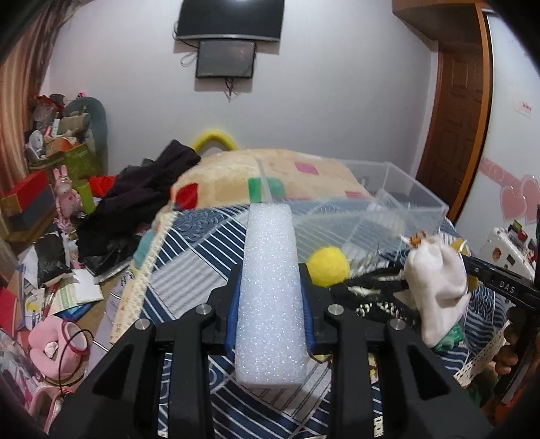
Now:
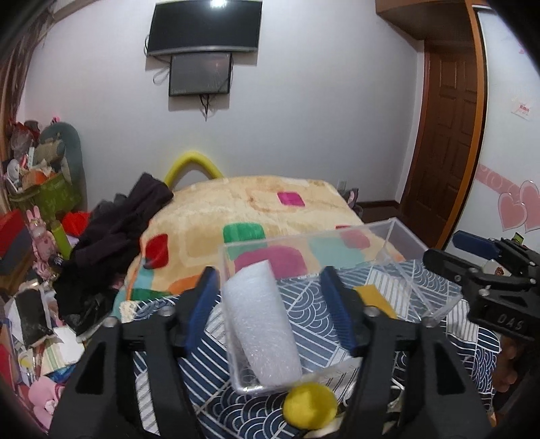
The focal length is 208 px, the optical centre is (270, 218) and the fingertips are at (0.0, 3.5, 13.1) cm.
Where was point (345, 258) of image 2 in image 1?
[349, 201]
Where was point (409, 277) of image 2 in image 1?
[405, 208]
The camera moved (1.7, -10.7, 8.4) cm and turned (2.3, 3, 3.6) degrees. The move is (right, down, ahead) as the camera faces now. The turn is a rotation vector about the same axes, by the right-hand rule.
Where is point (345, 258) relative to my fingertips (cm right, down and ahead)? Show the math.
Match in image 1: (349, 201)
Lens distortion: too large to triangulate
Depth by eye: about 28.2 cm
Right of the camera: about 10.7 cm
Down from the camera: about 5.8 cm
From the fingertips = (right, down, depth) - fingertips = (10.7, 5.8, 28.2) - (0.0, 3.5, 13.1) = (10.7, 2.3, 15.1) cm
Between the fingers? no
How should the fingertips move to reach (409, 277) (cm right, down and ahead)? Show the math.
Match in image 1: (405, 208)
Lens distortion: too large to triangulate
Depth by eye: about 24.5 cm
Right of the camera: about 20.3 cm
Down from the camera: about 8.6 cm
From the fingertips = (right, down, depth) - fingertips = (20.3, 8.6, 24.5) - (0.0, 3.5, 13.1) = (20.3, 5.1, 11.4) cm
Between the fingers? no
